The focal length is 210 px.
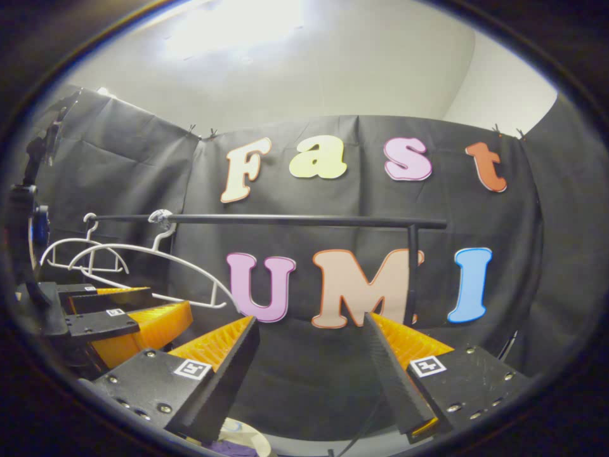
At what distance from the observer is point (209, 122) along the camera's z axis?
114.9 cm

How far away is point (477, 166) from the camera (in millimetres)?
578

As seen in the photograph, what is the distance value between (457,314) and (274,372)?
68.0cm

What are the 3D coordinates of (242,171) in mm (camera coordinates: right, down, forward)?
(-301, -314, 918)

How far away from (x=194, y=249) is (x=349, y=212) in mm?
697

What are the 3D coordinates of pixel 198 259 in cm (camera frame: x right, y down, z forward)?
(-47.7, 15.3, 80.9)

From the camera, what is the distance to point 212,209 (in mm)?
897

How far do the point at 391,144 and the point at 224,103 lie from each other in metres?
1.100

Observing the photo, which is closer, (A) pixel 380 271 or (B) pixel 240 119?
(A) pixel 380 271

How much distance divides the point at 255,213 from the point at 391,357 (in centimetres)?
78.9

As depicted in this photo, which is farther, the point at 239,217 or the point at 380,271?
the point at 380,271

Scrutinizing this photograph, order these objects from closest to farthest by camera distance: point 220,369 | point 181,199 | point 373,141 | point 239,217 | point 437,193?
1. point 220,369
2. point 239,217
3. point 437,193
4. point 373,141
5. point 181,199

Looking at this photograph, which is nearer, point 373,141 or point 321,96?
point 373,141

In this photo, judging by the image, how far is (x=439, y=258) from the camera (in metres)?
0.550

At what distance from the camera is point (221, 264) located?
31.23 inches

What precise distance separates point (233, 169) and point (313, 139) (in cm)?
42.7

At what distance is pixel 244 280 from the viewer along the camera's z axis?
0.741 m

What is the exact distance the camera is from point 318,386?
0.503 metres

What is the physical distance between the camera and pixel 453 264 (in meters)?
0.526

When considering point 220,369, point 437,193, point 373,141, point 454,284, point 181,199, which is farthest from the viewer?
point 181,199

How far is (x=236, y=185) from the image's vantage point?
901 mm

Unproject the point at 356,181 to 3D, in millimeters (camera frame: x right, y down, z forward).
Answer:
(194, -203, 726)

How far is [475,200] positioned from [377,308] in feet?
1.901
